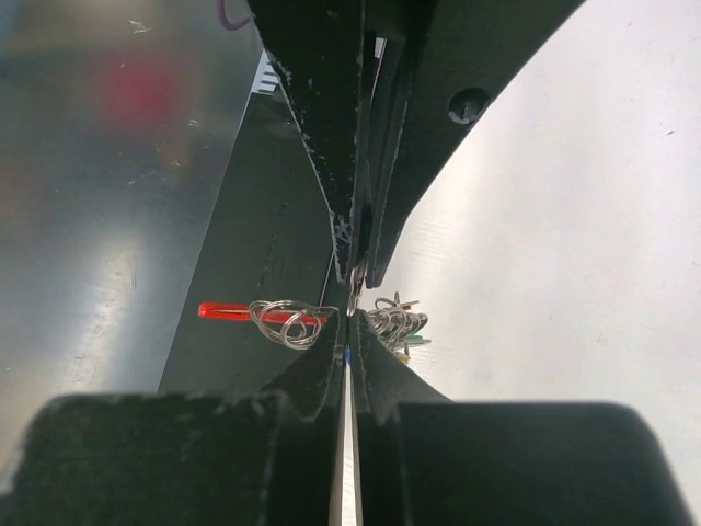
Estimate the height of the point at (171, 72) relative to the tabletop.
0.0 cm
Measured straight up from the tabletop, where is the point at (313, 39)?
33.8 cm
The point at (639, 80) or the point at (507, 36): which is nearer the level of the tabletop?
the point at (639, 80)
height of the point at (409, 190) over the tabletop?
30.1 cm
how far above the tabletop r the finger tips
25.6 cm
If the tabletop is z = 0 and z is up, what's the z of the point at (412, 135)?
31.8 cm
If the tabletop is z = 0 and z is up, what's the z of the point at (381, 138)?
31.1 cm
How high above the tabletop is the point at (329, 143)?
31.4 cm
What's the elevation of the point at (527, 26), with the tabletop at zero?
34.3 cm
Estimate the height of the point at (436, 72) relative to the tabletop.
33.3 cm
